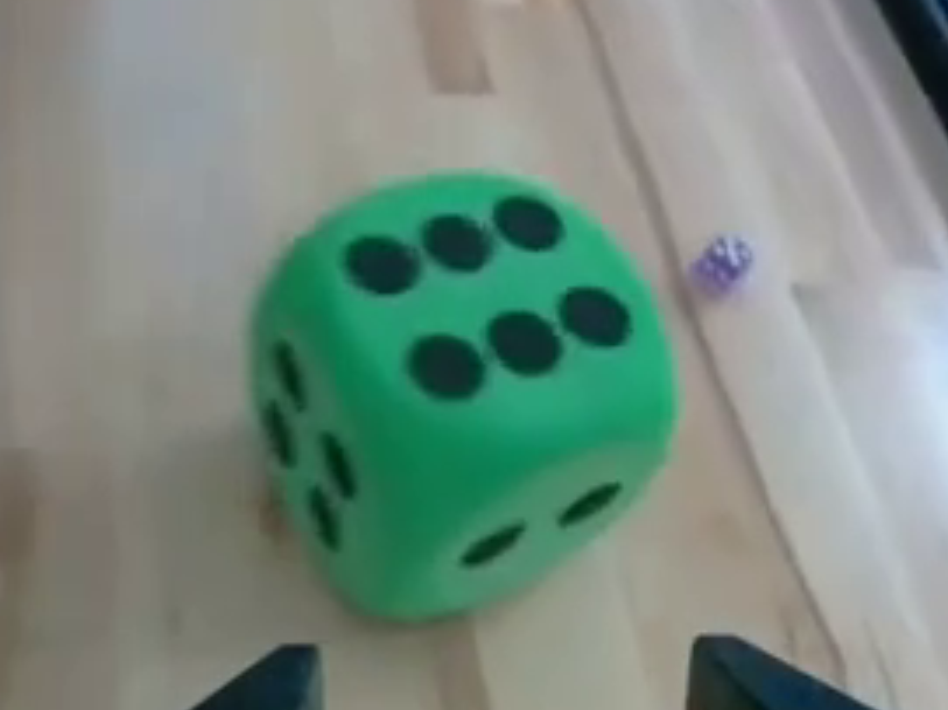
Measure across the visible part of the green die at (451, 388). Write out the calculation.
True span ≈ 9.8 cm
Edges: (268, 450), (659, 320)
Span in pixels = √((659 - 268)² + (450 - 320)²) = 412 px
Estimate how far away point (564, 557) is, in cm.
30.9
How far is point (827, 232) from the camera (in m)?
0.398
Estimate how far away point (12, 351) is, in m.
0.308
